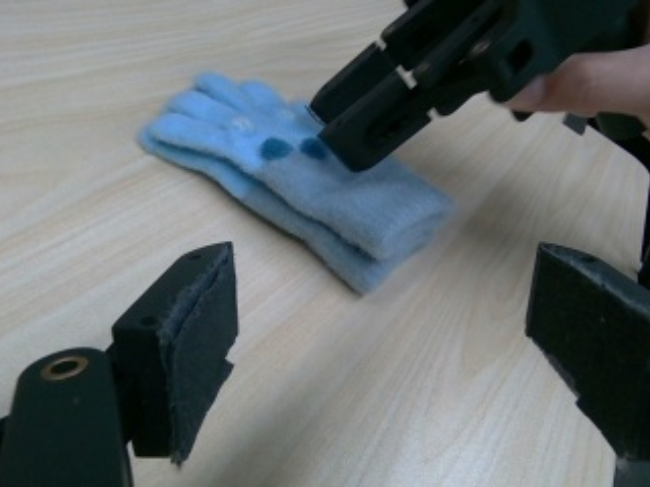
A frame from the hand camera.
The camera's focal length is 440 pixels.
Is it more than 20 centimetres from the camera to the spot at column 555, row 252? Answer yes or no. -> no
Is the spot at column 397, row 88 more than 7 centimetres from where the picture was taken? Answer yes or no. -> yes
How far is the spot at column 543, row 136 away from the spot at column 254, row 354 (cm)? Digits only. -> 31.6
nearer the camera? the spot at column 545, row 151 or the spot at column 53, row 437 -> spot at column 53, row 437
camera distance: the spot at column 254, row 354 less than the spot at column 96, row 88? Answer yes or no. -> yes
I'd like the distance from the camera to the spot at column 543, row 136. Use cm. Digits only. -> 35.6
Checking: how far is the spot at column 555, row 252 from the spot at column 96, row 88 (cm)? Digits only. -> 20.8
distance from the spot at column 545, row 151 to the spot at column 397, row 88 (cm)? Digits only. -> 23.4
